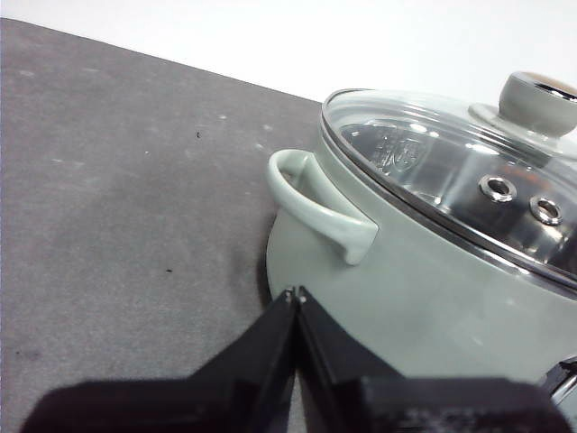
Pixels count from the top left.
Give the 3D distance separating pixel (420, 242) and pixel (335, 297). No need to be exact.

6 cm

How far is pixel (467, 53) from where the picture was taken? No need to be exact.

75 cm

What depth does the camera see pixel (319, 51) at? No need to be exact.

73 cm

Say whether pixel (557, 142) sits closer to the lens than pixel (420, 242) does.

No

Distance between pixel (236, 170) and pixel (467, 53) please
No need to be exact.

54 cm

